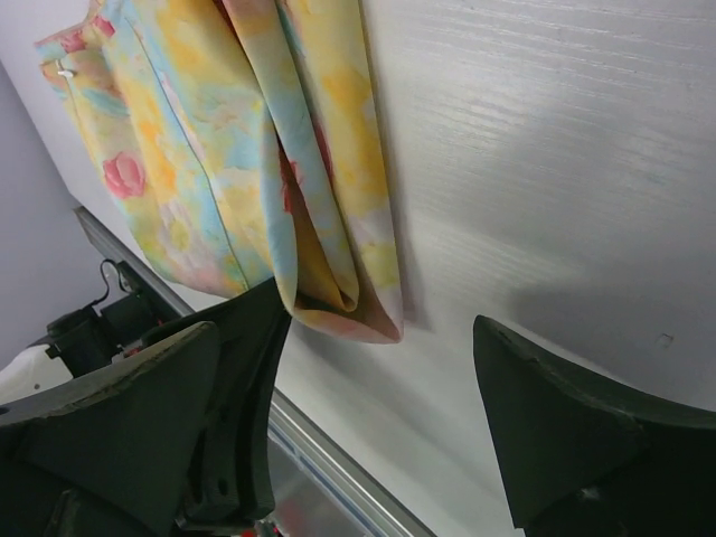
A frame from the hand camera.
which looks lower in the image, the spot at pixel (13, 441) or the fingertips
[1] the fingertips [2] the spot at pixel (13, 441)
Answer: [2] the spot at pixel (13, 441)
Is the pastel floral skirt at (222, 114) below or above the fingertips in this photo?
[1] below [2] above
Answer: [2] above
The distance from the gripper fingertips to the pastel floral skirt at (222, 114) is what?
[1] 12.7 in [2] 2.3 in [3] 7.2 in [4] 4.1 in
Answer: [4] 4.1 in
